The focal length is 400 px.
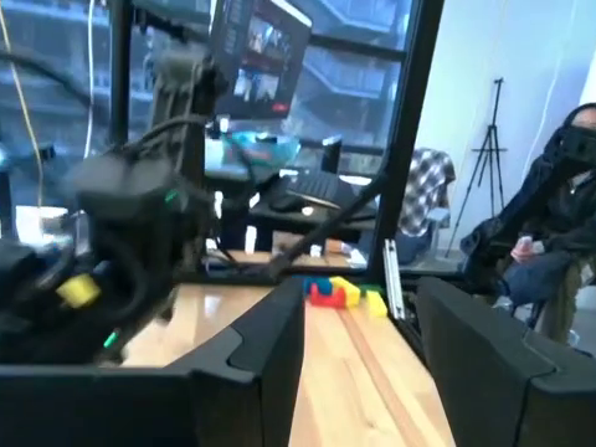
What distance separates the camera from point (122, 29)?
1031 mm

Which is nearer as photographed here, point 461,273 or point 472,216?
point 461,273

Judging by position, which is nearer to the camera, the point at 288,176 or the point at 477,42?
the point at 288,176

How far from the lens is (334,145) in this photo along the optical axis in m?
2.695

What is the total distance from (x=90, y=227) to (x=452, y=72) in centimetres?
358.7

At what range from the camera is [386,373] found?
550 millimetres

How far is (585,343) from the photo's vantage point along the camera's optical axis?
2.310 m

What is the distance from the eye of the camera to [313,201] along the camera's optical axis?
3.651 ft

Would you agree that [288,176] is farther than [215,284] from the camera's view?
Yes

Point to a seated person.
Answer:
(560,236)

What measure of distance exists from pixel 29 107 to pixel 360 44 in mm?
2628

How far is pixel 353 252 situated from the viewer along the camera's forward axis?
1.043m

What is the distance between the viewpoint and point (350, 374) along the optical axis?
540 millimetres

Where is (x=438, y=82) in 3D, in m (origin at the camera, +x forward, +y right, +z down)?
(3.307, 1.180, -1.176)

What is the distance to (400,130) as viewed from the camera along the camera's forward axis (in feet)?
2.313

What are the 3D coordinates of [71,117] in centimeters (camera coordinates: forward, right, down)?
(309.1, -170.2, -79.8)

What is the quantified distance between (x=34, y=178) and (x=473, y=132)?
129.25 inches

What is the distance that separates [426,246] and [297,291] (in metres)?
2.700
